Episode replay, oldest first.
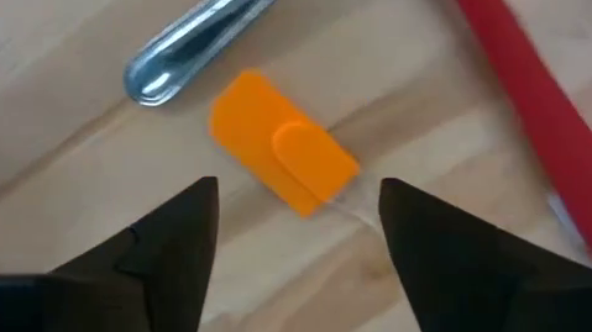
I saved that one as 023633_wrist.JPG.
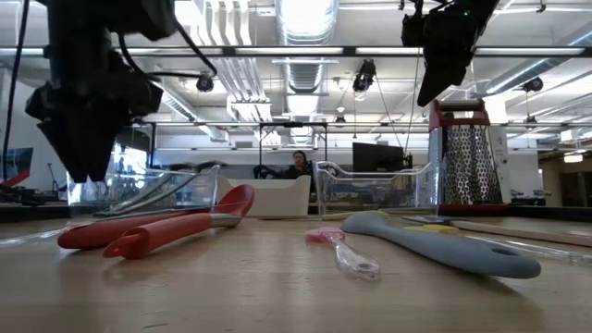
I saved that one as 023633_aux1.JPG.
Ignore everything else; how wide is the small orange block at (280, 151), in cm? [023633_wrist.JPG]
3.0

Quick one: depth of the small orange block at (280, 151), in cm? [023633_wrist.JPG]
15.4

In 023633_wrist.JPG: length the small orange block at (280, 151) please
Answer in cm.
5.9

